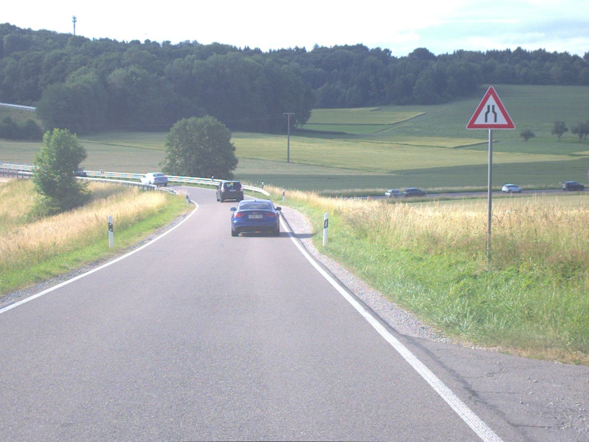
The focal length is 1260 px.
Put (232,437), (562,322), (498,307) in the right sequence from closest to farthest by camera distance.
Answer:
1. (232,437)
2. (562,322)
3. (498,307)

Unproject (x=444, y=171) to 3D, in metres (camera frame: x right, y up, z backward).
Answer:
(2.62, 0.86, -22.03)

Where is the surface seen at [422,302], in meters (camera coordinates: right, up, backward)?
(1.87, -1.18, -18.45)

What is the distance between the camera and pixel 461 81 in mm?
21951

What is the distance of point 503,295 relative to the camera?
722 inches

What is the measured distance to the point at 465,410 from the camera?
30.2ft

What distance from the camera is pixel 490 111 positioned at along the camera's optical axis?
21787 millimetres

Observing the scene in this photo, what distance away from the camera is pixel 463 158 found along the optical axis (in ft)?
72.2

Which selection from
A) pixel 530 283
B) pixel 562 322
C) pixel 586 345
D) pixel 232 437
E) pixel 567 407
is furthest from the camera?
pixel 530 283

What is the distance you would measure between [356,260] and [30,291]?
34.8ft

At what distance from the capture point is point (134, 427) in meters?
8.44

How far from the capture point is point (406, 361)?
11.9 m

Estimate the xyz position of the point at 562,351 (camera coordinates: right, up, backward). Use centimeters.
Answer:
(268, -129, -1271)

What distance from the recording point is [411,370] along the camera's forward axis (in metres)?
11.2

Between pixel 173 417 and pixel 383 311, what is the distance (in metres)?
9.39

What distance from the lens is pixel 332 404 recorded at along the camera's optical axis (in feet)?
30.8

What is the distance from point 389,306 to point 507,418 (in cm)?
993

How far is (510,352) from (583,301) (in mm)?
2792

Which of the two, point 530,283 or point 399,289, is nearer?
point 530,283

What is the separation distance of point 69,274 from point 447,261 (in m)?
7.87

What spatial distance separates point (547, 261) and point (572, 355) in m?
6.29

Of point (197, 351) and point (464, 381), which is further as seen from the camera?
point (197, 351)

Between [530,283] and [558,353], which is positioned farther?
[530,283]
